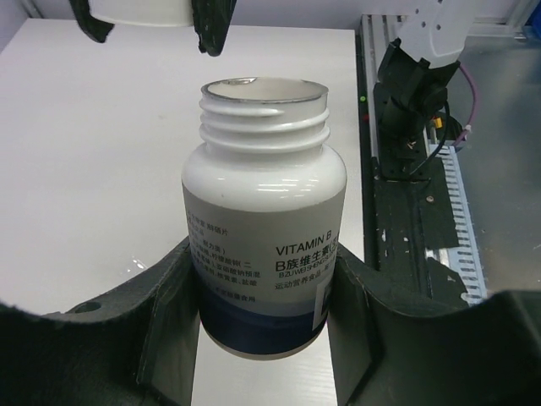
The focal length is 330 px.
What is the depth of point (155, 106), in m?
0.569
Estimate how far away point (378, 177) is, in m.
0.484
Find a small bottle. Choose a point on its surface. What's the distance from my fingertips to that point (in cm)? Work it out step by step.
Where the fingertips would meet: at (263, 245), depth ≈ 14.9 cm
Small bottle: at (264, 182), depth ≈ 8.2 cm
Ahead = object depth - fingertip depth = 8.2 - 14.9 = -6.7 cm
Right of the fingertips ≈ 0.2 cm
Down from the fingertips ≈ -2.4 cm
Straight-line distance = sqrt(ahead^2 + right^2 + down^2) = sqrt((-6.7)^2 + 0.2^2 + (-2.4)^2) = 7.1 cm
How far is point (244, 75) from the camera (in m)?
0.603
